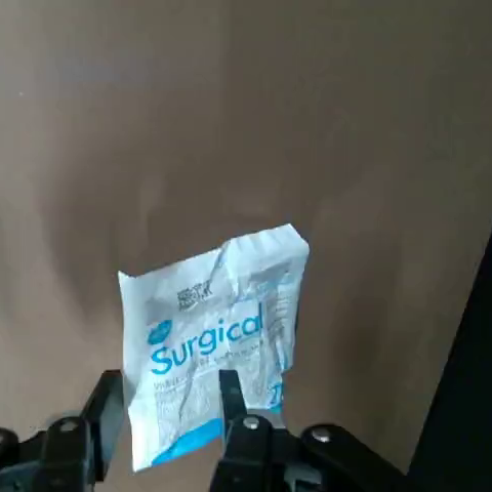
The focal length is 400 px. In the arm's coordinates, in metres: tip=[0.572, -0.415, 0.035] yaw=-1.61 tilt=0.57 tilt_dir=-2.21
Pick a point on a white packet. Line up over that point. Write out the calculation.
White packet: at (208, 344)
Where the gripper would land: (172, 385)
Offset right in the image ~ 0.017 m
Offset up in the image ~ 0.013 m
Image right, in the arm's axes = (cos(yaw), sin(yaw)) = (cos(-1.61), sin(-1.61)) = (-0.039, -0.999)
Image up, in the arm's axes = (-sin(yaw), cos(yaw)) = (0.999, -0.039)
Move = offset right * image right + offset up * image up = 0.017 * (-0.039, -0.999) + 0.013 * (0.999, -0.039) = (0.012, -0.017) m
Goal = tip + move = (0.572, -0.415) + (0.012, -0.017) = (0.584, -0.432) m
Distance to move = sqrt(0.012**2 + (-0.017)**2) = 0.021 m
Lined up to begin with (within 0.02 m)? 0.021 >= 0.02, so no
